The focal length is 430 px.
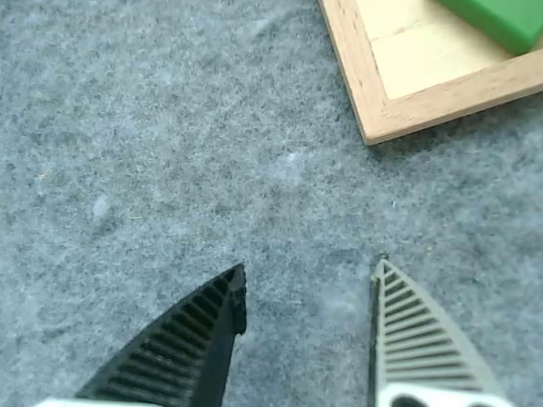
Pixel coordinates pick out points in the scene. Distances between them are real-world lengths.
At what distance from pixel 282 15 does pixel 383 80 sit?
39 mm

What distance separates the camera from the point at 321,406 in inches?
5.11

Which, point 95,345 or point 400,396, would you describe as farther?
point 95,345

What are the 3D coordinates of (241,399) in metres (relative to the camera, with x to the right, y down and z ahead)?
(-0.009, 0.062, 0.134)

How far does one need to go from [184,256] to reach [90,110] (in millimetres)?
61

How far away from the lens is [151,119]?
0.481 feet

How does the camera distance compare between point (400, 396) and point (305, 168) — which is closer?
point (400, 396)

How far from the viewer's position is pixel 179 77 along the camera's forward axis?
0.480 feet

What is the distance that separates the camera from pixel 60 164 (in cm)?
15.1

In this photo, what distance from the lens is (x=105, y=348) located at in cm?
14.3

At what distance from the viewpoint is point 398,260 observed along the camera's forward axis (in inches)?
5.12

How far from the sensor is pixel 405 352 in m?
0.088

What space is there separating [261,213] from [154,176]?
39 millimetres

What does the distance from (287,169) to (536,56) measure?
2.97 inches

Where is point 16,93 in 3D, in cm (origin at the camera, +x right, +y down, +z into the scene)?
(-9.1, -3.9, 15.6)

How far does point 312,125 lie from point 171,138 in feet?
0.154

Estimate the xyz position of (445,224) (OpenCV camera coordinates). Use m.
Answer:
(0.052, 0.006, 0.129)

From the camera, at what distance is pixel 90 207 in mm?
148

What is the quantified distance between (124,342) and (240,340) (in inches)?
1.55

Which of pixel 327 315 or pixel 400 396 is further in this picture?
pixel 327 315

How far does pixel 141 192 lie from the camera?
14.5cm
